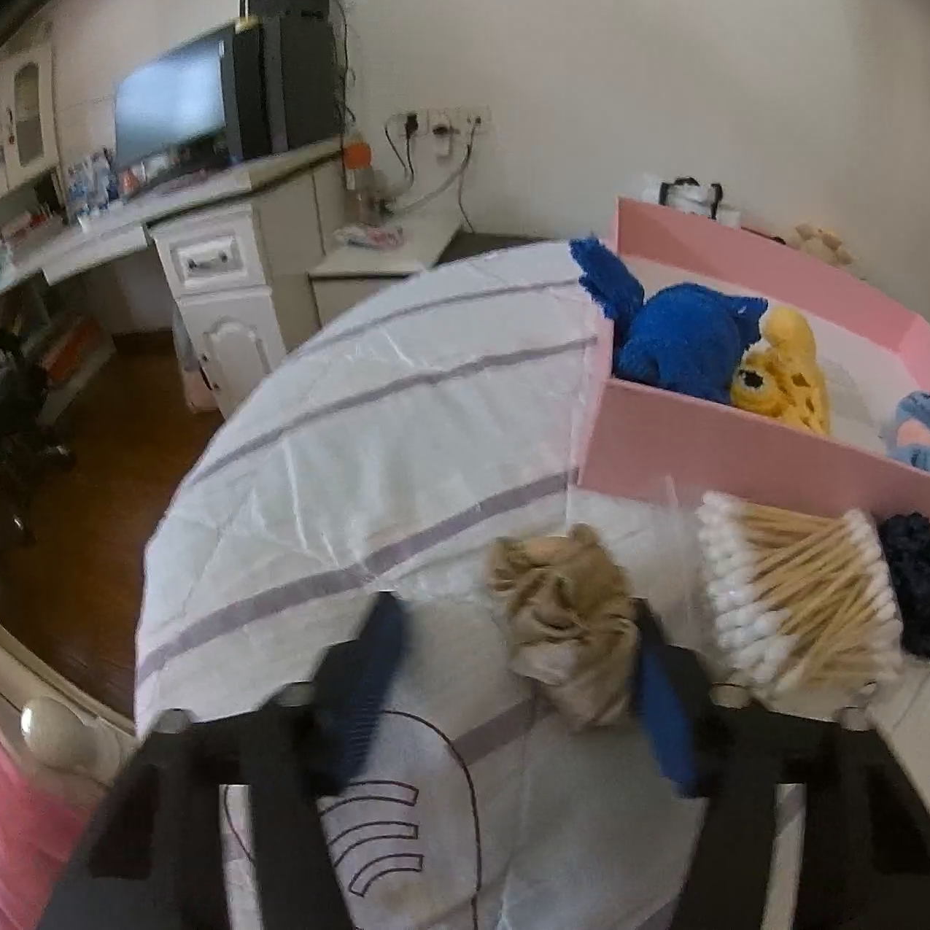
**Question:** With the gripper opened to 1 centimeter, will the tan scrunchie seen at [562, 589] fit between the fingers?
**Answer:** No

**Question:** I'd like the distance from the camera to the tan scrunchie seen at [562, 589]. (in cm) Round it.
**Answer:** It's 11 centimeters away.

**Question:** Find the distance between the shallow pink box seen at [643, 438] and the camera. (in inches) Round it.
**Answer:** About 5 inches.

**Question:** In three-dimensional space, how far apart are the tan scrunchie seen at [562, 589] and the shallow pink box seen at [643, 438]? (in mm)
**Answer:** I get 56 millimeters.

